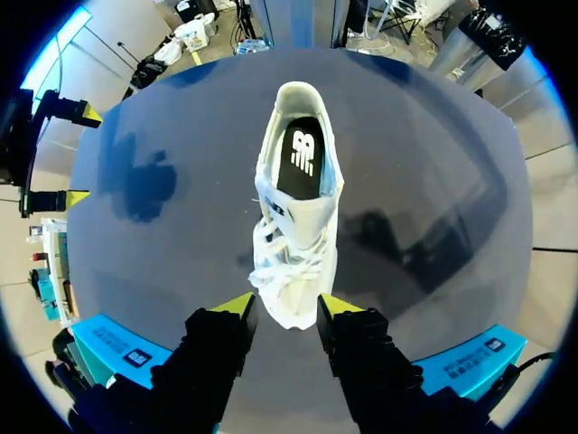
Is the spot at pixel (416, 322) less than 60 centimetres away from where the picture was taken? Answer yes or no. Yes
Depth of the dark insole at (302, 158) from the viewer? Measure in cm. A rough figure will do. Estimated at 23 centimetres.
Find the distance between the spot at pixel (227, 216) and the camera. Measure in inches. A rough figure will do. Roughly 11 inches.
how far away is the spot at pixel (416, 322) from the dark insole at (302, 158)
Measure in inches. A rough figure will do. Just about 13 inches.
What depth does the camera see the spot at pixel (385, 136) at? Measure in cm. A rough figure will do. Roughly 26 centimetres from the viewpoint.
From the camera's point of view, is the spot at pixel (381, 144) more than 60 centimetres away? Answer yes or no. No
